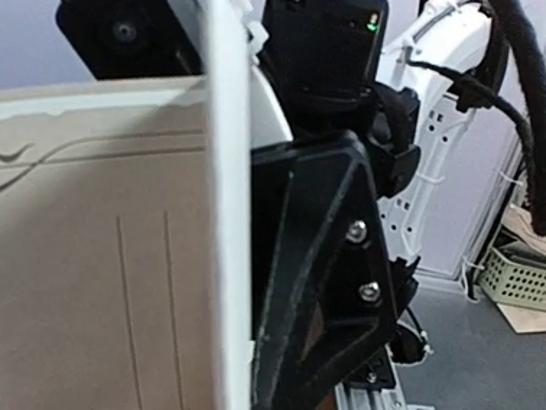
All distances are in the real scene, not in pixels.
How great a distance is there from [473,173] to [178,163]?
767 mm

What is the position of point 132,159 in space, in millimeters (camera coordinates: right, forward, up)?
(-27, 91, 9)

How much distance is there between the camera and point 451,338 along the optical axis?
684 mm

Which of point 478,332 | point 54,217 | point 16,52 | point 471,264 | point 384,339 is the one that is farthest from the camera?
point 471,264

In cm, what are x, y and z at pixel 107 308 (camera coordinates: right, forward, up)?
(-3.5, 9.8, -2.2)

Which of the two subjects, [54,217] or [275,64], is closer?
[54,217]

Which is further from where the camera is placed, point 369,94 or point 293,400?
point 369,94

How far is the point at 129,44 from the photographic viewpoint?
0.428ft

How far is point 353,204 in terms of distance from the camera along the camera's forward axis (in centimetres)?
13.5

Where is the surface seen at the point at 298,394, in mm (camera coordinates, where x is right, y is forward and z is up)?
(6, 109, -45)

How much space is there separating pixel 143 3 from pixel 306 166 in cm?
6.5

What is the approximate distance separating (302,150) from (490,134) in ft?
2.268

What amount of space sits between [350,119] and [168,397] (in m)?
0.170

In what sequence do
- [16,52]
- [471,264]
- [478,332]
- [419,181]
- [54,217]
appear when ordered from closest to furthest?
[54,217], [419,181], [16,52], [478,332], [471,264]

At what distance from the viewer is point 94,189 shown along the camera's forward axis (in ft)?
0.301

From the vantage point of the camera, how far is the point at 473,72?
0.433 m

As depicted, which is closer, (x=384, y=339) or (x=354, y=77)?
(x=384, y=339)

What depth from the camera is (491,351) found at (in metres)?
0.675

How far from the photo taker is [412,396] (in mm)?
557

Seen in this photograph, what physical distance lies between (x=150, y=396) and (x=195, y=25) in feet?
0.325

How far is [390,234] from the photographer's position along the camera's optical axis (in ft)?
1.752

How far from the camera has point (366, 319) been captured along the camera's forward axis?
0.150m

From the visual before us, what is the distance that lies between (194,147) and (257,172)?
2.47 inches
